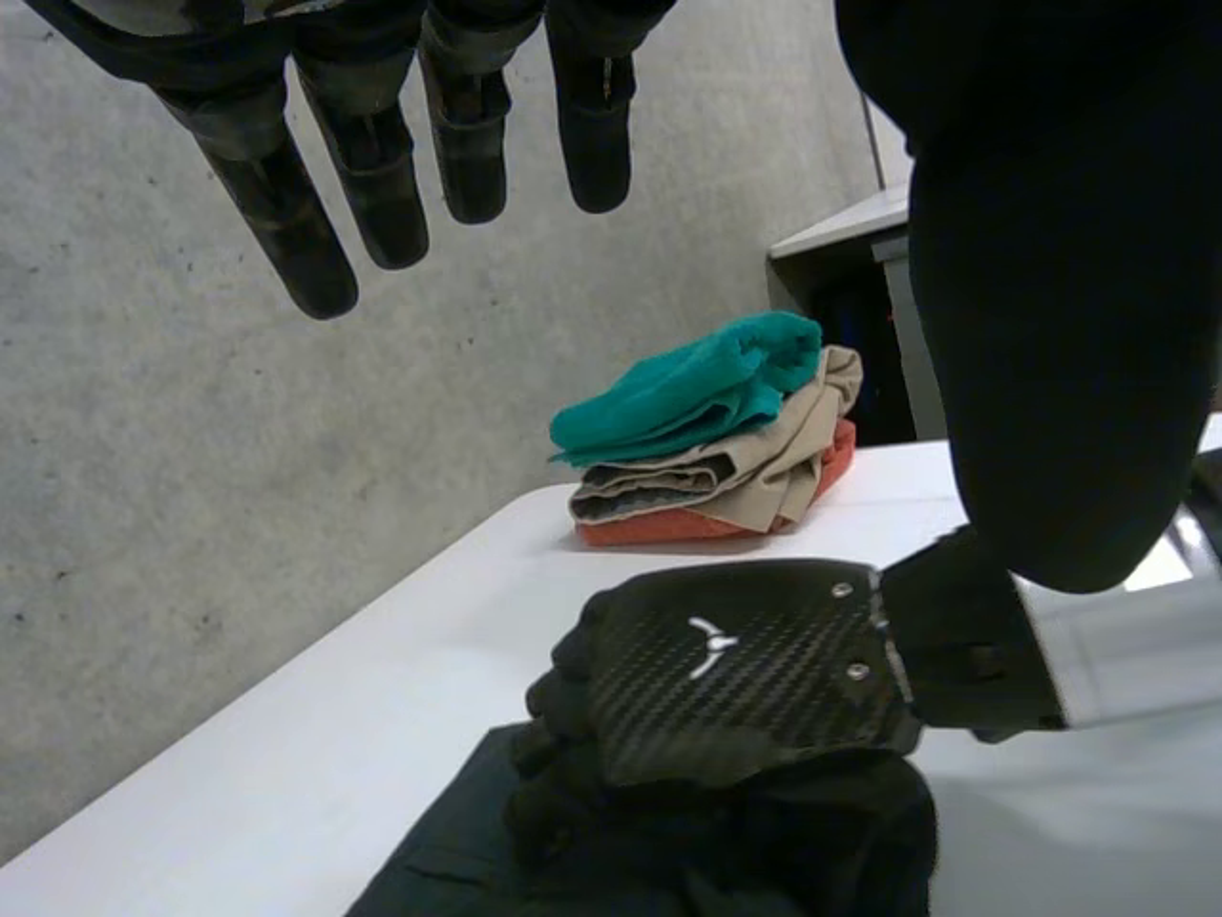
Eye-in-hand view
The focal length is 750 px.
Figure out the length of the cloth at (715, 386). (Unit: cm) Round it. 24
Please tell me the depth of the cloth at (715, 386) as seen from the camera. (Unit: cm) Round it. 57
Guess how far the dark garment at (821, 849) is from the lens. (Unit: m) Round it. 0.20
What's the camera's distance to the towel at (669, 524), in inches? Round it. 25
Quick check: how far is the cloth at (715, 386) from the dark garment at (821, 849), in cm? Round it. 40
